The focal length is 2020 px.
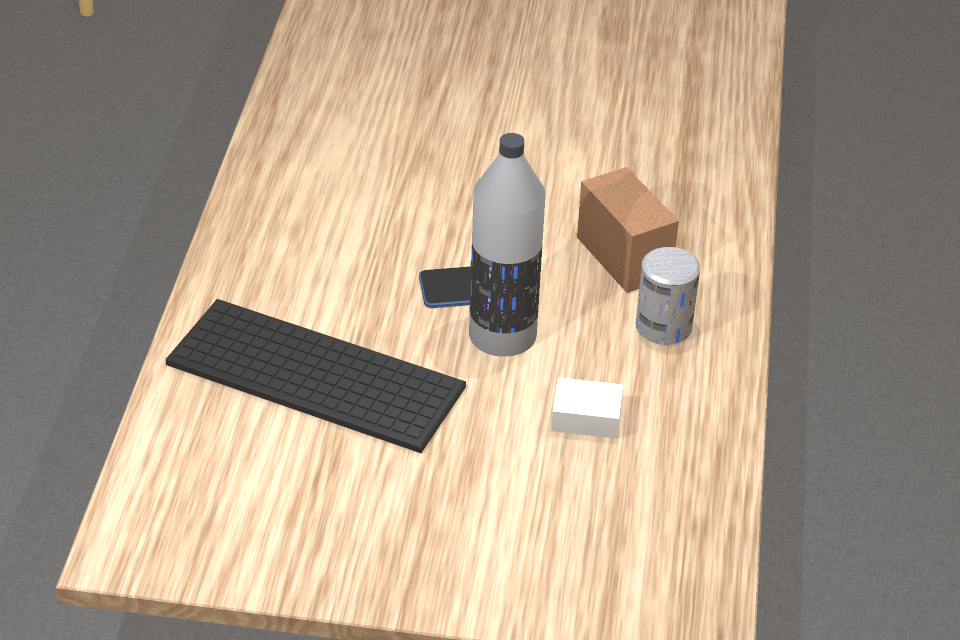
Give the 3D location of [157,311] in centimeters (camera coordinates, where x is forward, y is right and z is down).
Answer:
(354.8, -56.6, -1.5)

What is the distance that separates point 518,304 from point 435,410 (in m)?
0.173

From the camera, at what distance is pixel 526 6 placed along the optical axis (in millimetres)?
3205

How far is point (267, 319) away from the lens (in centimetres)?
260.6

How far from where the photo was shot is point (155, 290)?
359.0 centimetres

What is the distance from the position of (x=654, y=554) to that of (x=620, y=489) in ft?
0.355

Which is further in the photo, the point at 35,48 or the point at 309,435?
the point at 35,48

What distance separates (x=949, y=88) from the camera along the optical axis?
412.8 cm

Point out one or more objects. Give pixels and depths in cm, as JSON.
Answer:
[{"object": "bottle", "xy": [506, 253], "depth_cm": 247.7}, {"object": "keyboard", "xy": [317, 375], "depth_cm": 253.0}]

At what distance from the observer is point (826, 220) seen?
12.445ft

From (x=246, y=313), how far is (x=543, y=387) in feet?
1.306

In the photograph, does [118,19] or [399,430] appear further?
[118,19]

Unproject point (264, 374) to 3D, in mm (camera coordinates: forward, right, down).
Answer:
(2533, -270, 68)

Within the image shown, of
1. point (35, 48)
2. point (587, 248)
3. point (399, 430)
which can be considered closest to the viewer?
point (399, 430)

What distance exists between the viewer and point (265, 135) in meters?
2.930

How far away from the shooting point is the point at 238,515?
93.40 inches

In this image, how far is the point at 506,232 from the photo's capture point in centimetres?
245.5

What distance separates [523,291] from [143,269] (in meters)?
1.289
